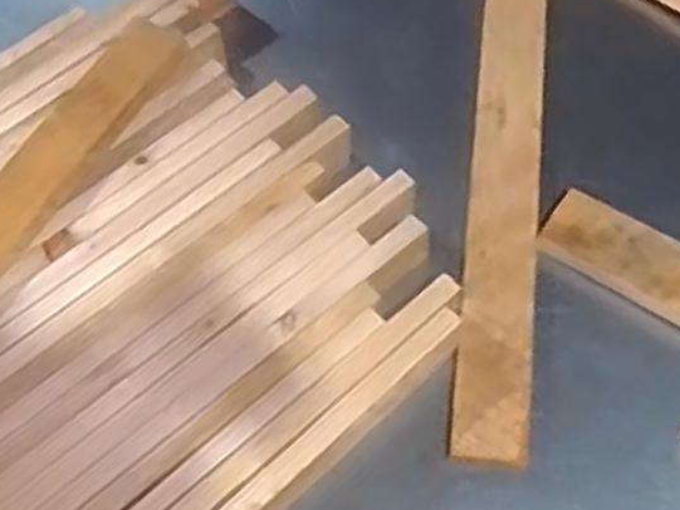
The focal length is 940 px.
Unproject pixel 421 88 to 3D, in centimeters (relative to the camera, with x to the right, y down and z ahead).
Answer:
(6.4, -13.3, 75.7)

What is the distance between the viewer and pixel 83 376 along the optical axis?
614 millimetres

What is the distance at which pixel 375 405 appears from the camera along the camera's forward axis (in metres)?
0.603

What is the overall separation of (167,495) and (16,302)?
0.180 metres

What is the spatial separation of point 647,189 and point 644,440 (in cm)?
22.4

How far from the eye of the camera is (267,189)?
67.3 cm

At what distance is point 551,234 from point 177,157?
0.277 m

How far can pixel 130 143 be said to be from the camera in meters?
0.698

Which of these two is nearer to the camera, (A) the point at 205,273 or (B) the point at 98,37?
(A) the point at 205,273

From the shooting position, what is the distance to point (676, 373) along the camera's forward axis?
2.082ft

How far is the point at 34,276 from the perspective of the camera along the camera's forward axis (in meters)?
0.650

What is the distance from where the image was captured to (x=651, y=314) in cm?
65.1

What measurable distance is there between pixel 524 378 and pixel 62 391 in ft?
1.012

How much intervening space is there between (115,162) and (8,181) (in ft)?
0.263

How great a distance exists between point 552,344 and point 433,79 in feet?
0.789

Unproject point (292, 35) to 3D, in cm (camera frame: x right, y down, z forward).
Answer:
(-4.2, -18.6, 79.5)

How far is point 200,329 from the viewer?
62.4 cm

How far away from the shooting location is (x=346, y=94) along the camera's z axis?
75.8 centimetres

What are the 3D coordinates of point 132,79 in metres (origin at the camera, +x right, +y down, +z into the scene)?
(-0.160, -0.134, 0.712)
